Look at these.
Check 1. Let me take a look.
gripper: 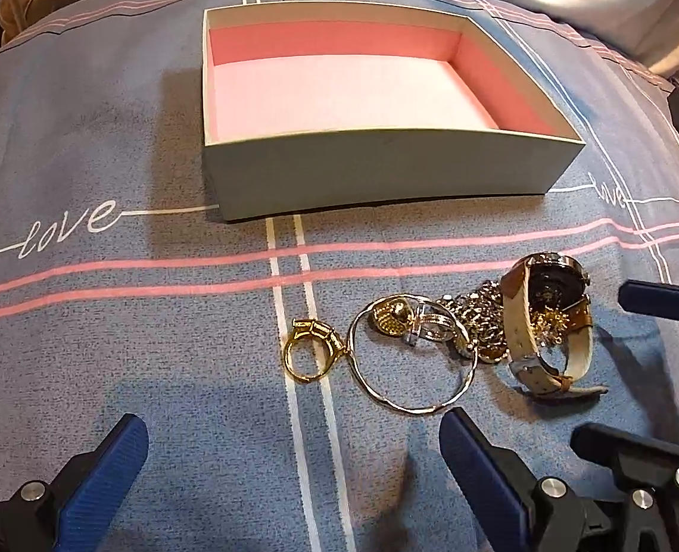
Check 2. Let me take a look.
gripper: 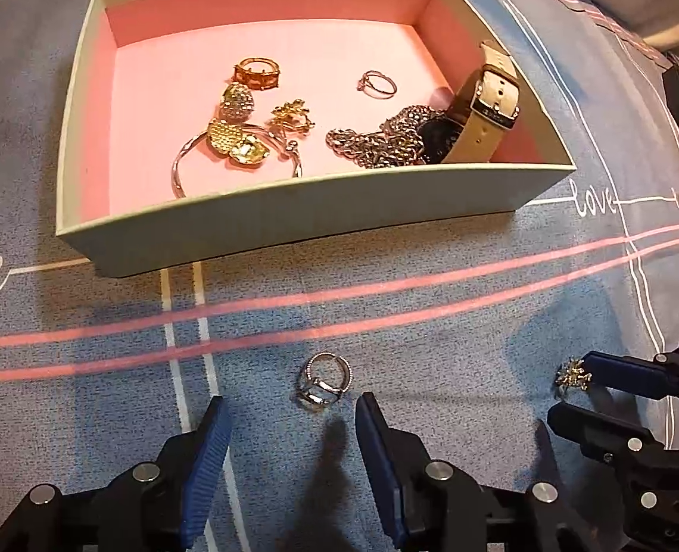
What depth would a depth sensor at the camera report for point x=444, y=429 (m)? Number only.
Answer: 0.139
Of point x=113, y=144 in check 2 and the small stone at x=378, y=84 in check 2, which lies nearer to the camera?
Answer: point x=113, y=144 in check 2
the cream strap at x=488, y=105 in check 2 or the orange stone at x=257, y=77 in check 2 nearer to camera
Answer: cream strap
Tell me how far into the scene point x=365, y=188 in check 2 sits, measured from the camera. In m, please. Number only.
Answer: 0.115
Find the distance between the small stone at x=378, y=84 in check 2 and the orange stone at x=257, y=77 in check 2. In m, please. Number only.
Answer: 0.065
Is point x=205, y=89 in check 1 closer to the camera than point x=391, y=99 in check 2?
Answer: yes
